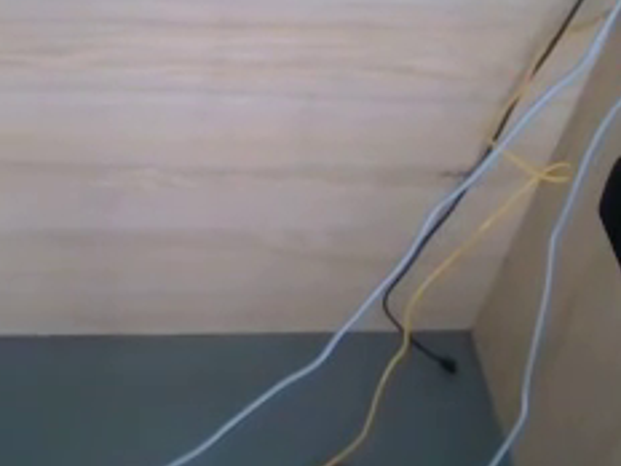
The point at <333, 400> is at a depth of 1.25 meters.
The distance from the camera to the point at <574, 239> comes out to 1.09 meters.
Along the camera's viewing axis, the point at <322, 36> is 0.95 meters out.
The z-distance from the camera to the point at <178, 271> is 1.17 meters.
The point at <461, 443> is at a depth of 1.25 meters.
